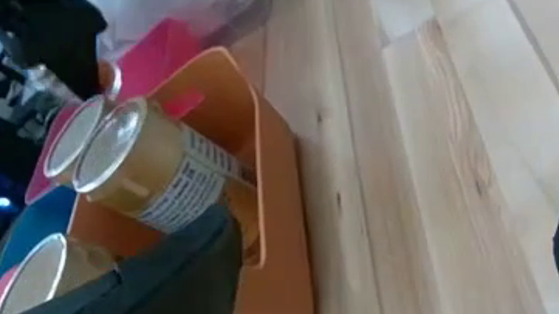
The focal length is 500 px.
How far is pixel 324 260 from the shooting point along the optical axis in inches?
11.48

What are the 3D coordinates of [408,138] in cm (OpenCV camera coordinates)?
(7.7, -1.1, 29.1)

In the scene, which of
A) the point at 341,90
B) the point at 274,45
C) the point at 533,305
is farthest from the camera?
the point at 274,45

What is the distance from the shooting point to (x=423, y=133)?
11.20 inches

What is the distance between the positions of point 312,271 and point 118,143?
0.418 ft

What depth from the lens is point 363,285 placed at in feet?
0.863

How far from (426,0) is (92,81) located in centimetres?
23.7

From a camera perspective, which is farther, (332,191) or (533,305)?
(332,191)

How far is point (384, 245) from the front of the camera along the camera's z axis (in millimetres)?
265

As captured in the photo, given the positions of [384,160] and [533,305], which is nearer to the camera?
[533,305]

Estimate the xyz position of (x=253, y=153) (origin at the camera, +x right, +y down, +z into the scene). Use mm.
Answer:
(-18, -2, 387)

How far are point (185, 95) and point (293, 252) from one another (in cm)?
15.6

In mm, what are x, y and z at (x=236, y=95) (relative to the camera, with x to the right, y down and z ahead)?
(-30, -44, 366)

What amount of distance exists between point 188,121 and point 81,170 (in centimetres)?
11.3

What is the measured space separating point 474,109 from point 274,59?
0.731 feet

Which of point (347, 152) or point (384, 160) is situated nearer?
point (384, 160)

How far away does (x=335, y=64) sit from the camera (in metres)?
0.382

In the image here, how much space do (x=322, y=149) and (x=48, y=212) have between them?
10.66 inches

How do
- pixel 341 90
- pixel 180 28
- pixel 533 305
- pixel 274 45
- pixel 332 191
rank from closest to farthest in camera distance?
pixel 533 305 < pixel 332 191 < pixel 341 90 < pixel 274 45 < pixel 180 28

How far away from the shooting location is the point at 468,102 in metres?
0.272

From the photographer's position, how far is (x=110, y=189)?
10.40 inches

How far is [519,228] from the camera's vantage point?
216 mm

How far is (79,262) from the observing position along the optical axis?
24.6cm
